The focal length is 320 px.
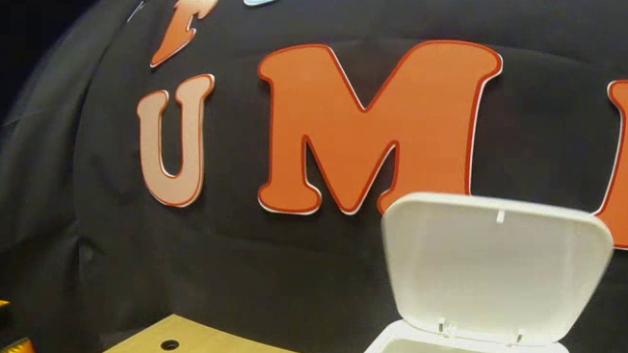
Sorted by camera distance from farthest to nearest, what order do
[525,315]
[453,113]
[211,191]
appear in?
[211,191], [453,113], [525,315]

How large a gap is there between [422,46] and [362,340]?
55.1cm

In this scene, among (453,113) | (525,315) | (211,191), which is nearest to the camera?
(525,315)

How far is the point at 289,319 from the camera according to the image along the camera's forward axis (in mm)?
537

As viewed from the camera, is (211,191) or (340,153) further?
(211,191)

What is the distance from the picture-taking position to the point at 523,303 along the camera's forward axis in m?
0.194

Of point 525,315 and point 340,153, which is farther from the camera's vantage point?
point 340,153

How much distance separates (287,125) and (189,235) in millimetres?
336

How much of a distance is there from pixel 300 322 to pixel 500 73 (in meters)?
0.575

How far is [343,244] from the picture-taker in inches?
17.85

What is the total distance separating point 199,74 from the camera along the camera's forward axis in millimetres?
543

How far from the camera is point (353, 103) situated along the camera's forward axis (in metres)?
0.416

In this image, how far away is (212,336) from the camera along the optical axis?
62.3 cm

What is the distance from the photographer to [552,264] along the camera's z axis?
0.573ft

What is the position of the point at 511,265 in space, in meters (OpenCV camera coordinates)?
(0.153, 0.076, 0.194)

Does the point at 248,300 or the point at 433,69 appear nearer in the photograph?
the point at 433,69

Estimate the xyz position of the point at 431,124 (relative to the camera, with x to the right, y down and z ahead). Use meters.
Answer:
(0.144, -0.081, 0.375)

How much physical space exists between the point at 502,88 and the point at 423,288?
304 millimetres

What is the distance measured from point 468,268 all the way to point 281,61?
1.404ft

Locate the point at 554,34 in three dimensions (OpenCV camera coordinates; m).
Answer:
(0.293, -0.264, 0.301)

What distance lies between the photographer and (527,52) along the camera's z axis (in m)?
0.320

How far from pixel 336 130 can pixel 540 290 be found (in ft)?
1.108

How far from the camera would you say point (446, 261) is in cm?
22.4
